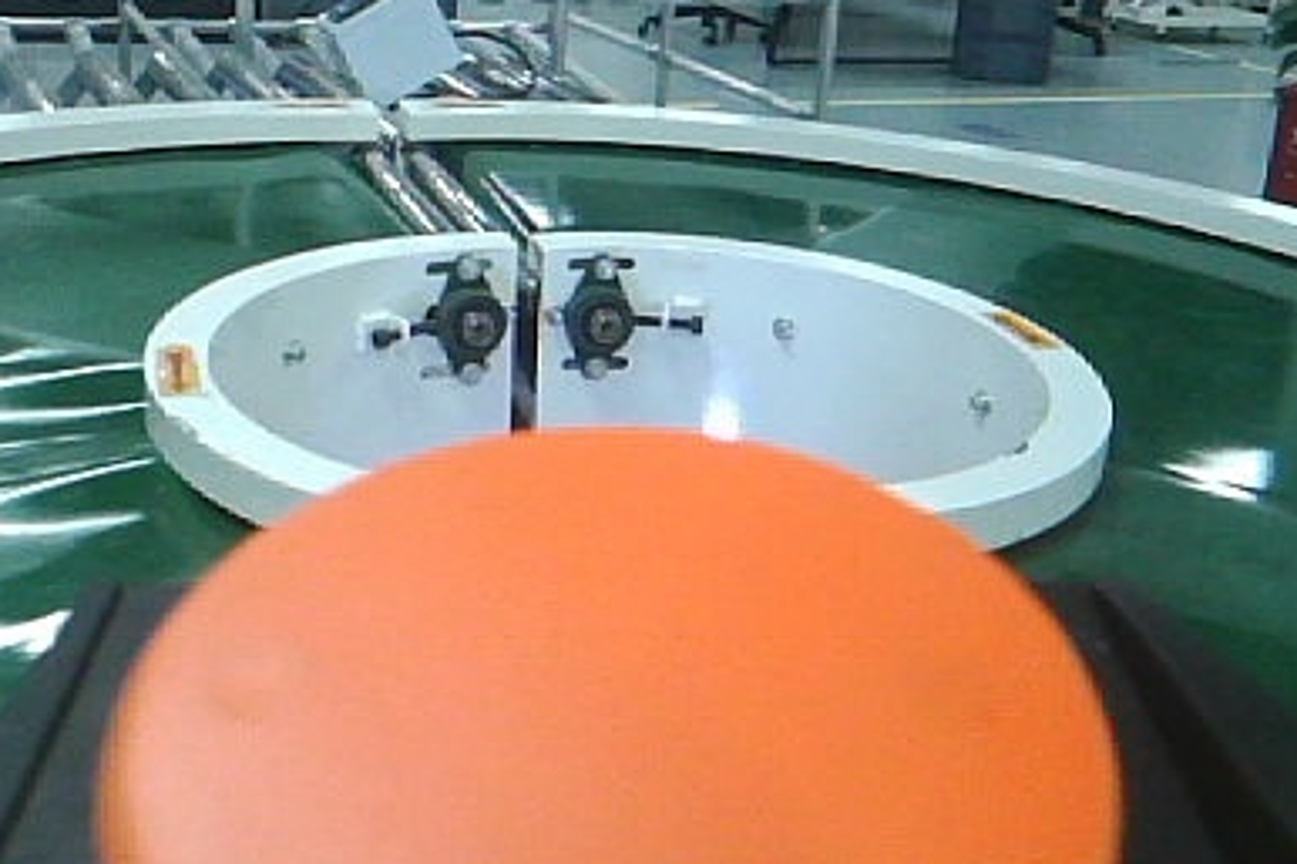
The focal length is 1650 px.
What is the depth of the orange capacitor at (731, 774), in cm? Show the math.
Real span ≈ 5.1 cm
Edges: (102, 774), (1117, 774)
Span in pixels = 1117 − 102 = 1015 px
Distance = focal length × real span / span in pixels = 1650 × 5.1 / 1015 = 8.3 cm
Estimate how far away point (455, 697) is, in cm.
8.3
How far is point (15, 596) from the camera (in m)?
0.815
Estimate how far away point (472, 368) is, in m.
1.328
